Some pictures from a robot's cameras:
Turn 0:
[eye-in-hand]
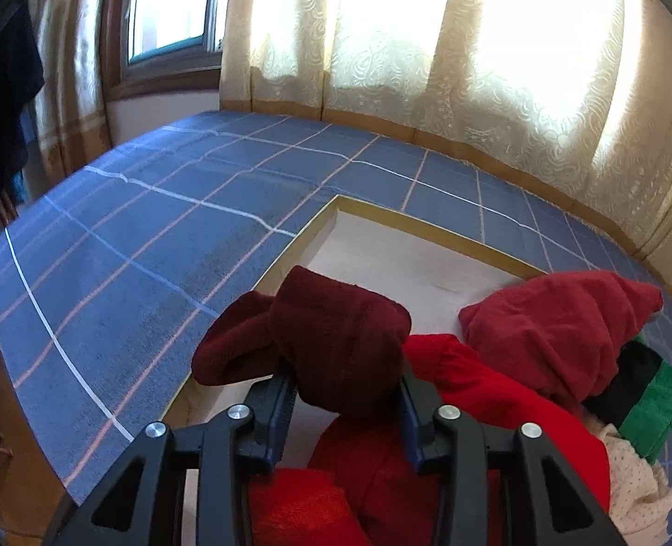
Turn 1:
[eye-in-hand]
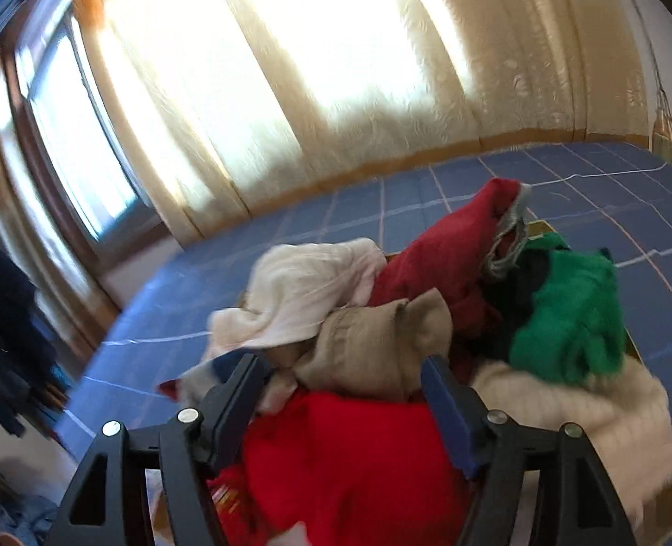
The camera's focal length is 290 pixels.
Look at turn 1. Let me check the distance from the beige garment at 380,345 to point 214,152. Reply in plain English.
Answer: My estimate is 54.3 cm.
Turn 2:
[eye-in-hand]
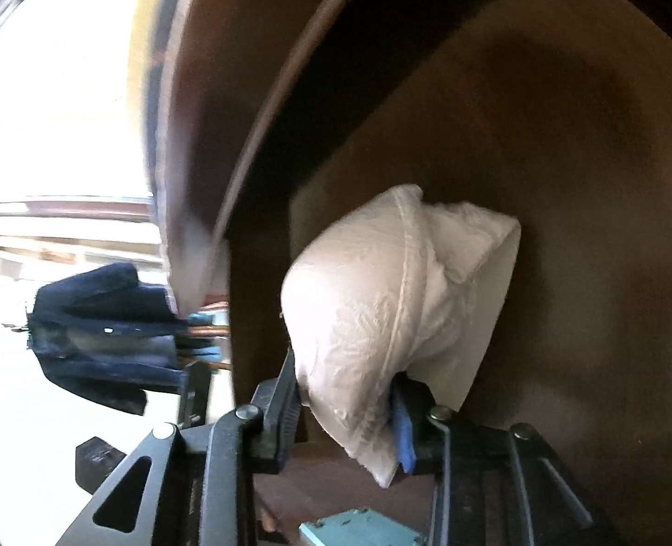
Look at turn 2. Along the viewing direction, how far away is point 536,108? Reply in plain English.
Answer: Approximately 9.1 cm.
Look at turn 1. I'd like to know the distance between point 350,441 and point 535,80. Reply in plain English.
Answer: That's roughly 54.4 cm.
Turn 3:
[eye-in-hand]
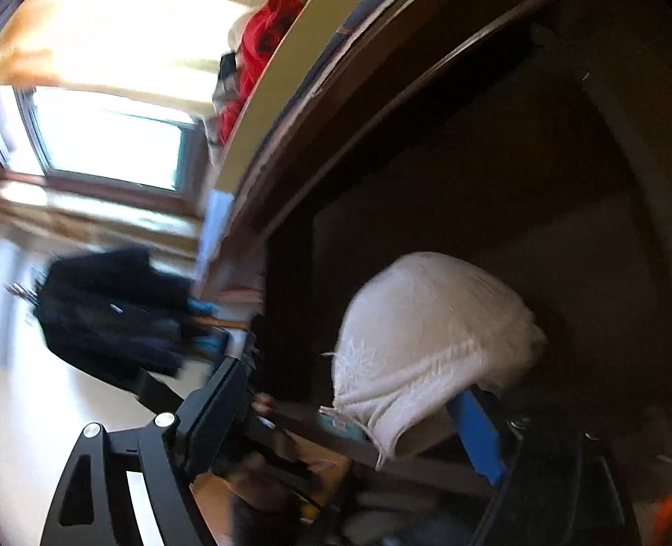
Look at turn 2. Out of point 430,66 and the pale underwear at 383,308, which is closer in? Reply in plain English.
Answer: Should be the pale underwear at 383,308.
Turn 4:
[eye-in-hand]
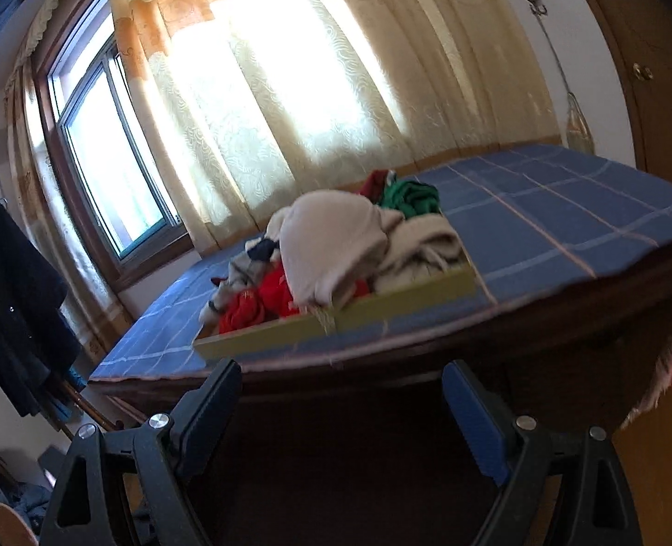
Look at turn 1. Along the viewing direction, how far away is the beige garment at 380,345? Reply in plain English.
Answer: Roughly 13.5 cm from the viewpoint.
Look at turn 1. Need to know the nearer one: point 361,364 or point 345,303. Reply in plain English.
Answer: Point 361,364 is nearer.
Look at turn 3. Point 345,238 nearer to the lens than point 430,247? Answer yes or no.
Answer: no
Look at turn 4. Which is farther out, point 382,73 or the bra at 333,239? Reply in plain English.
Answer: My answer is point 382,73.
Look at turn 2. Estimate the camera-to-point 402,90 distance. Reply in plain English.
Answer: It's about 16.9 cm away.
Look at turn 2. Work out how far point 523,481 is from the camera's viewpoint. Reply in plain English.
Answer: Looks like 4.5 cm.
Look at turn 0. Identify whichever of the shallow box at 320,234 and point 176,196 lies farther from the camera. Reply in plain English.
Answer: My answer is point 176,196.
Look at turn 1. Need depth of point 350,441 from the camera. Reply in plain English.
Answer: About 10.1 cm from the camera.
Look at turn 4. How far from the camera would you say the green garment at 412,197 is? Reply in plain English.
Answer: Around 32.2 cm.
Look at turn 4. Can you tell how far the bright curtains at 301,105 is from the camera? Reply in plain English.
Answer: Estimated at 62.4 cm.
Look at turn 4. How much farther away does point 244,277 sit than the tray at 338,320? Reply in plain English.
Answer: Depth difference is 10.5 cm.
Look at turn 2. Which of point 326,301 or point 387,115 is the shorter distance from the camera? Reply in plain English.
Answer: Point 326,301 is closest.
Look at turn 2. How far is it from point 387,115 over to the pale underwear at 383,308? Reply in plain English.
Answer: approx 15.8 cm
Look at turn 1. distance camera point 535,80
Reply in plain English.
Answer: 29.9 cm from the camera.
